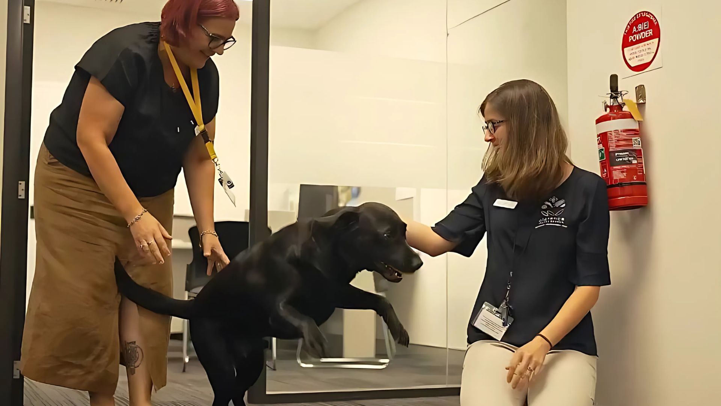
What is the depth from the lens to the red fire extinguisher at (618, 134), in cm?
186.1
